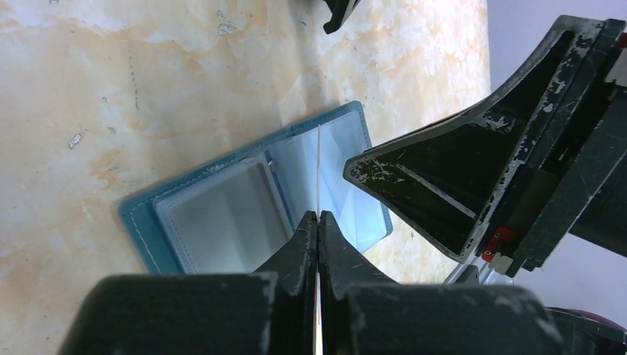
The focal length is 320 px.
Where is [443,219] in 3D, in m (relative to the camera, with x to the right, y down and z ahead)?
(0.060, 0.020, 0.153)

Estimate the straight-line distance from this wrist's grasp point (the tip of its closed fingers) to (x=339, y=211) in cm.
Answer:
6.4

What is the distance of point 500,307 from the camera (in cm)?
3.1

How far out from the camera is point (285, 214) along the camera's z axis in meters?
0.188

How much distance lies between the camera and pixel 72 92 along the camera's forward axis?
0.117m

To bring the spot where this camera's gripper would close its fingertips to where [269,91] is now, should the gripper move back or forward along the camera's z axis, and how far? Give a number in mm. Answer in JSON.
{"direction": "forward", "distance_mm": 33}

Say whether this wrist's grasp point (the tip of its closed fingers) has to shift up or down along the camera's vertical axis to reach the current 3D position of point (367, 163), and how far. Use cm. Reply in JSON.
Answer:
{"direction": "up", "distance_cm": 2.7}

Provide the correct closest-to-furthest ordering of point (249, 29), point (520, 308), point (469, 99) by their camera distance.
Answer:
point (520, 308)
point (249, 29)
point (469, 99)

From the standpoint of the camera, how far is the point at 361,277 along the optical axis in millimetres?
76

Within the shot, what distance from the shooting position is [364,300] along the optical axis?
0.107 ft

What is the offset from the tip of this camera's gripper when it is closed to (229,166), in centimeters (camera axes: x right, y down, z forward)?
(-4.5, -2.5, 1.4)

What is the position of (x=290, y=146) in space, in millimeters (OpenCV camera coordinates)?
(-16, -19, 190)

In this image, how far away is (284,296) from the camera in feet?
0.127

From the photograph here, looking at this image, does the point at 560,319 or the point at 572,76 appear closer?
the point at 572,76

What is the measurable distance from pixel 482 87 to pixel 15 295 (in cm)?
51.4

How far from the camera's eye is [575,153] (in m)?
0.107

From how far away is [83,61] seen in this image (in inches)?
4.68

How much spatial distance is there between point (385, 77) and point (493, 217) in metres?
0.172

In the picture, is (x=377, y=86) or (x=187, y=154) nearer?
(x=187, y=154)

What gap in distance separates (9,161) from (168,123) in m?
0.055

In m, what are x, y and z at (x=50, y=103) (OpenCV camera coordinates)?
(-0.095, -0.026, 0.112)

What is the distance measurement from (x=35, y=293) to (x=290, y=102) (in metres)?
0.145

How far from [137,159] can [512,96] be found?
0.493ft

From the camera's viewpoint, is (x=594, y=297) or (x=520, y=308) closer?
(x=520, y=308)

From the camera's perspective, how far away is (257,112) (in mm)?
177

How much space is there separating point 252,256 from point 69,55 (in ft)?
0.391

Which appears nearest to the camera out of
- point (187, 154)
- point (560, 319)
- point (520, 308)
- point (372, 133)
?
point (520, 308)
